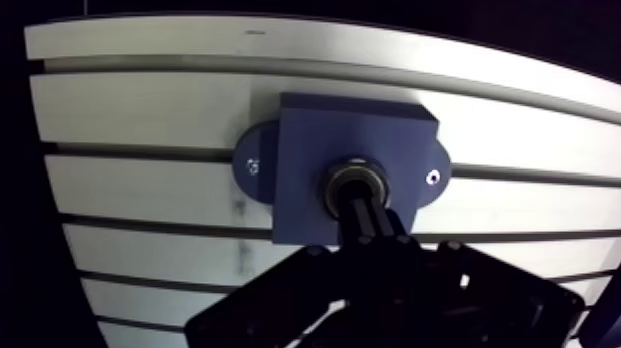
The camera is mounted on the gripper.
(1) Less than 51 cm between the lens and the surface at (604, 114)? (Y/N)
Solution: Y
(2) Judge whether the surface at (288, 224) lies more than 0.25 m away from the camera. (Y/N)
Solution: N
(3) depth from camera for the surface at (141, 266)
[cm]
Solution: 23.5 cm
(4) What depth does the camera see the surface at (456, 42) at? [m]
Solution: 0.180 m
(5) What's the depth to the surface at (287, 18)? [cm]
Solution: 17.1 cm
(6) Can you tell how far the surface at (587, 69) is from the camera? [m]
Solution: 0.193 m
